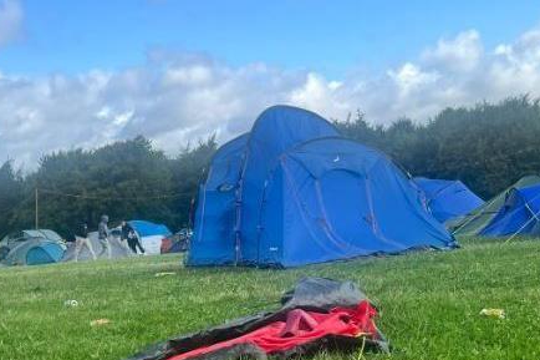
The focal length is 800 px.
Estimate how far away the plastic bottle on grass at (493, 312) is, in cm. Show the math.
Endpoints: (479, 311), (505, 314)
Actual size: about 20.2 cm
Size in the image = sqrt((505 - 479)^2 + (314 - 311)^2) = 26 px
Depth = focal length * actual size / size in the image = 800 * 20.2 / 26 = 621.5 cm
